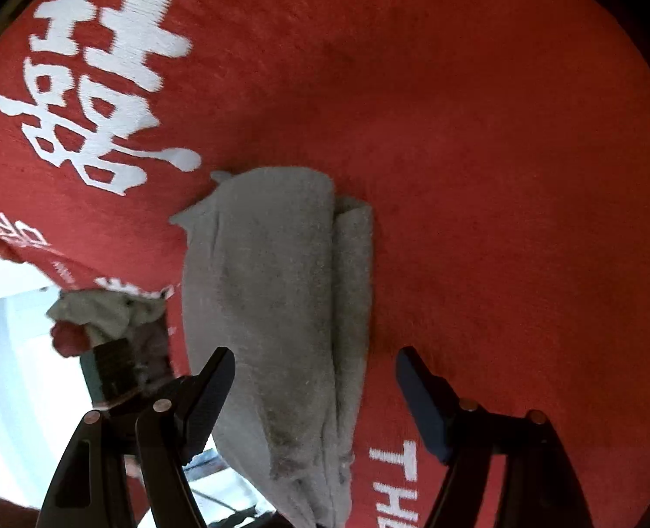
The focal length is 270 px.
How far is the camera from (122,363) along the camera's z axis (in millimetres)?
170

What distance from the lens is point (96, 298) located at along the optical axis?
0.707 m

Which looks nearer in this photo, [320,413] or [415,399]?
[415,399]

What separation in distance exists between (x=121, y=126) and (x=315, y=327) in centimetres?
17.1

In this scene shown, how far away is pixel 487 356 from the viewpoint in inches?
3.93

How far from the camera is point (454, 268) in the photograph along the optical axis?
0.113 m

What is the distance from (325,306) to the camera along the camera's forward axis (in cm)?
14.3

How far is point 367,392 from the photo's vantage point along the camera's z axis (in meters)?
0.145

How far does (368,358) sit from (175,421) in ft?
0.361

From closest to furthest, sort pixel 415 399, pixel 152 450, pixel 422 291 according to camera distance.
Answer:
pixel 152 450
pixel 415 399
pixel 422 291

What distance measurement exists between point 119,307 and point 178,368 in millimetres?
322

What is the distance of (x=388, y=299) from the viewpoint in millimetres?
140

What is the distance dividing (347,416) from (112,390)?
0.652 feet

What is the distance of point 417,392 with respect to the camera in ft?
0.283

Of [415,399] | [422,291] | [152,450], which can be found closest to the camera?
[152,450]

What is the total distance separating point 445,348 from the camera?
11.6 cm

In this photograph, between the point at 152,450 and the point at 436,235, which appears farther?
the point at 436,235

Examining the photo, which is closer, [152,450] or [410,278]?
[152,450]

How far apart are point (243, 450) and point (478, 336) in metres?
0.190

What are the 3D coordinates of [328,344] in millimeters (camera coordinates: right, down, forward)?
(2, 44, 142)

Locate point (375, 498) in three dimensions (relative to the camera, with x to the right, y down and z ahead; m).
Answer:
(0.038, 0.165, 0.132)

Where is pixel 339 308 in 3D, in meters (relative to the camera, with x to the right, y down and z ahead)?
(0.008, 0.024, 0.146)

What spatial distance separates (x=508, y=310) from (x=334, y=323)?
9.2cm
